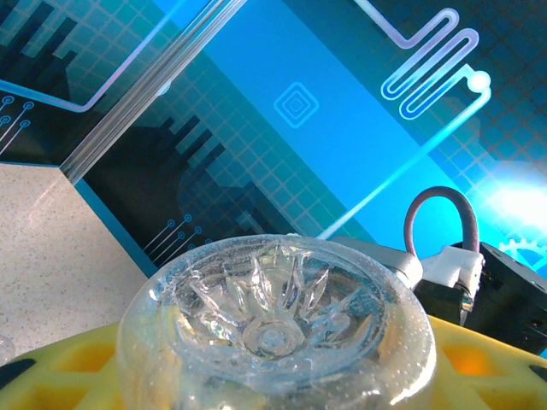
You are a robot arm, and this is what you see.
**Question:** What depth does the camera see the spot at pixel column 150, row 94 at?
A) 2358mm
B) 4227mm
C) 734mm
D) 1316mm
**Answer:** C

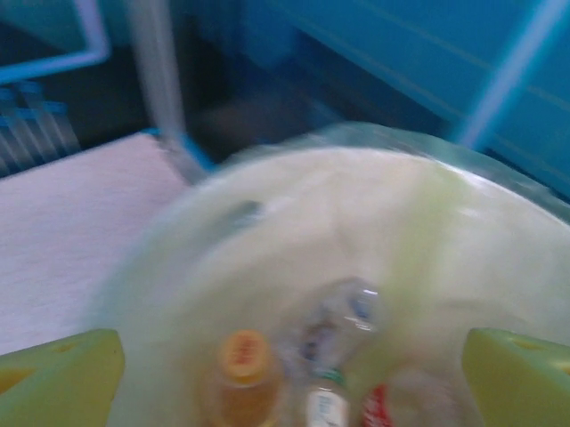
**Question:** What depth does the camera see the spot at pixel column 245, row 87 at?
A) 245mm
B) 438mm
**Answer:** B

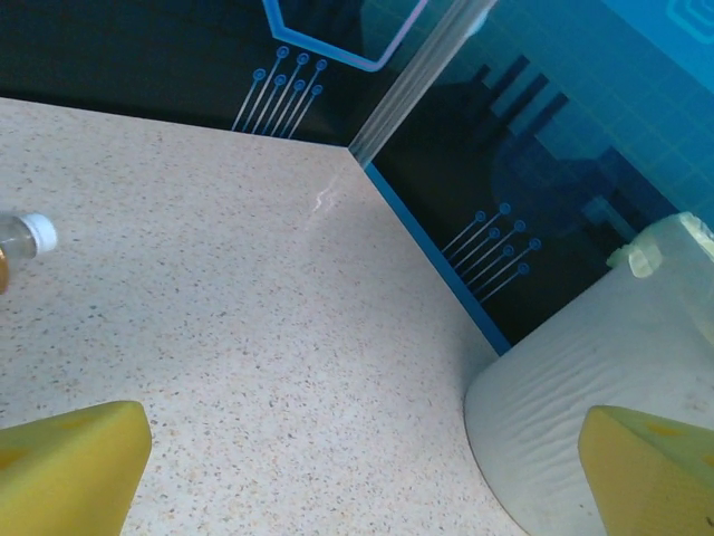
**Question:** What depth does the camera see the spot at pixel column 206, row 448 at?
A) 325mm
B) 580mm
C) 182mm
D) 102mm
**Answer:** A

